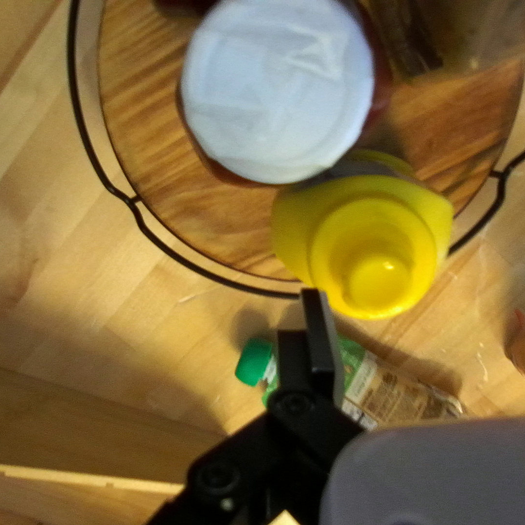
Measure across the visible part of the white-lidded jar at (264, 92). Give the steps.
Actual size ≈ 5.4 cm
Endpoints: (181, 92), (373, 92)
Size in pixels = 373 - 181 = 192 px
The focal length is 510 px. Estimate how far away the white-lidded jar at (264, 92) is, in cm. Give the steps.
Depth = focal length × actual size / size in pixels = 510 × 5.4 / 192 = 14.3 cm
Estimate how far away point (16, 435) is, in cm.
32.1
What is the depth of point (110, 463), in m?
0.32
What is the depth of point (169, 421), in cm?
37.5
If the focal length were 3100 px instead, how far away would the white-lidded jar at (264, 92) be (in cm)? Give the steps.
Depth = focal length × actual size / size in pixels = 3100 × 5.4 / 192 = 87.2 cm
